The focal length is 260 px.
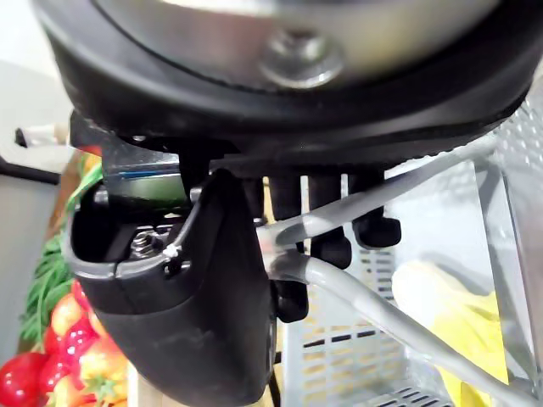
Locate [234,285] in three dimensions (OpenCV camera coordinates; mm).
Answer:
(-10, 19, 64)

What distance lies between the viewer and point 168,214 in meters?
0.062

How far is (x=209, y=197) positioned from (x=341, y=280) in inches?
2.55

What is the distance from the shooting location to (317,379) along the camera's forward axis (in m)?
0.265

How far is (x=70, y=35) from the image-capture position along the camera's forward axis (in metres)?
0.045

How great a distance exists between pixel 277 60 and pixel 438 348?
13.8cm

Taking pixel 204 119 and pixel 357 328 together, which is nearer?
pixel 204 119

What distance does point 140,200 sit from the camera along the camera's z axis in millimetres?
61

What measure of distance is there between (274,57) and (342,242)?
94mm

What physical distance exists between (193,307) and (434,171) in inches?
4.88

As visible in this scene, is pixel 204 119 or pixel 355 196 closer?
pixel 204 119

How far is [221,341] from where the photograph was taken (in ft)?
0.199

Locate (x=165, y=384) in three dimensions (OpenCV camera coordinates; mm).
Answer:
(-28, 44, 64)

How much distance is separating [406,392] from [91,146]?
349 mm

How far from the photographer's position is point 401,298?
259 mm

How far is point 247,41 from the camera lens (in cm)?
4.3

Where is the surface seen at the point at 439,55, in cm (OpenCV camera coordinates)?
(3.1, -2.9, 4.8)

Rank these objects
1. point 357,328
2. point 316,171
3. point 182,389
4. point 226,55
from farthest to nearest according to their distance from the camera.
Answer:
point 357,328, point 316,171, point 182,389, point 226,55

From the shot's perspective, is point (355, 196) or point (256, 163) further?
point (355, 196)

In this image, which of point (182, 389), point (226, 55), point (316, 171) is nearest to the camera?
point (226, 55)

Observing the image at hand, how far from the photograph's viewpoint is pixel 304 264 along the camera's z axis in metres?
0.099

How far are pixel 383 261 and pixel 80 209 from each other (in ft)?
1.002

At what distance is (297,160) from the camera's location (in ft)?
0.236
